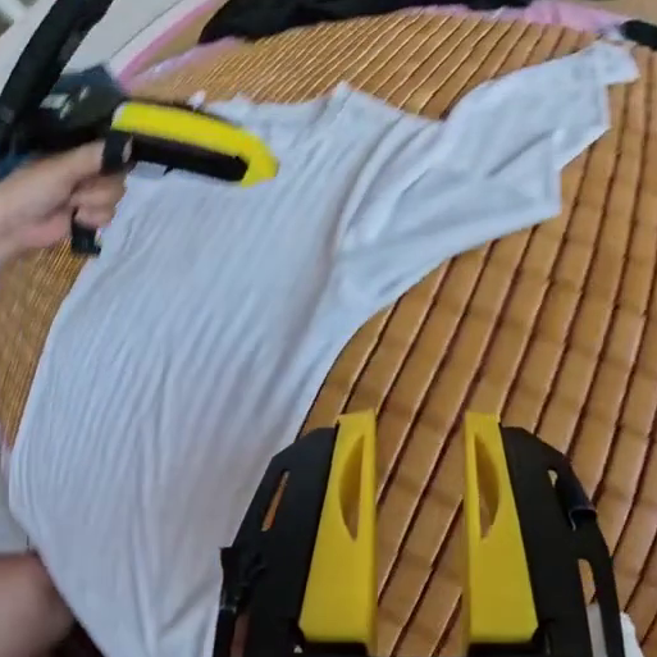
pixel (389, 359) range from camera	25.5 cm
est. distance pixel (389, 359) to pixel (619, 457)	17.2 cm
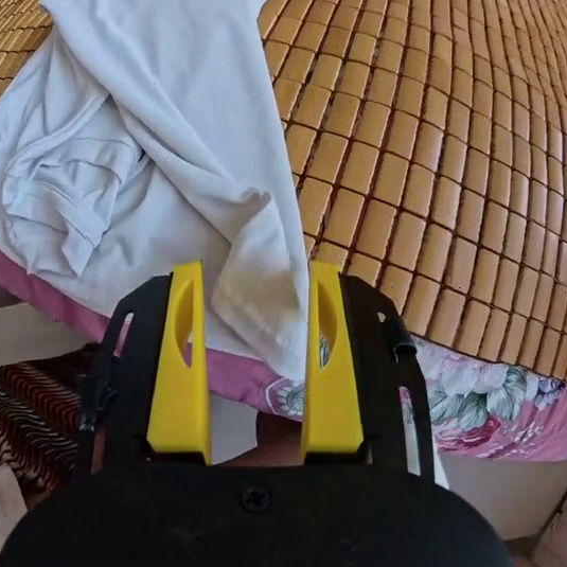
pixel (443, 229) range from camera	21.8 cm
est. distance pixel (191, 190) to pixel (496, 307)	26.6 cm
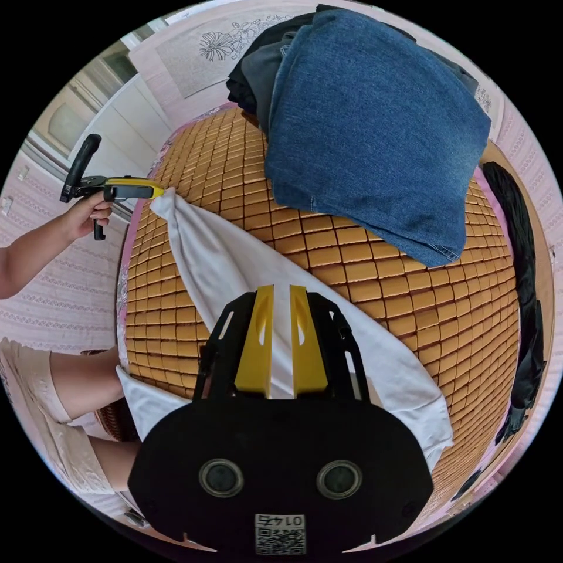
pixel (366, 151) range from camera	11.5 cm
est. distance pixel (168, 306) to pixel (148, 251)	13.1 cm
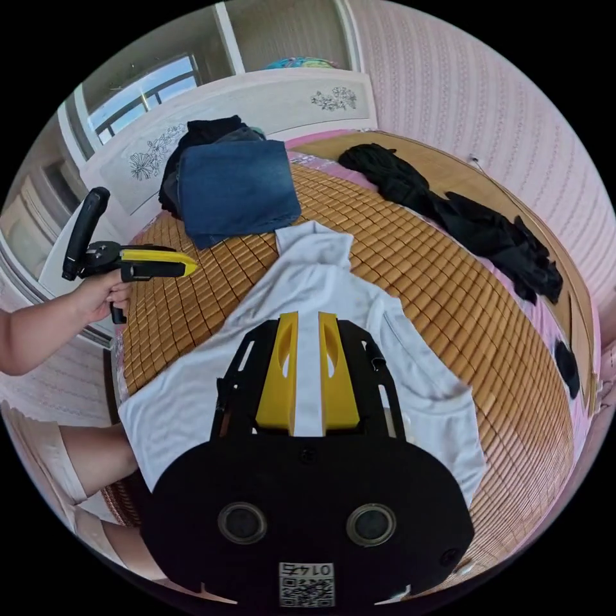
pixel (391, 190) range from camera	44.9 cm
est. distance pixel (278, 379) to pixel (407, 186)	64.8 cm
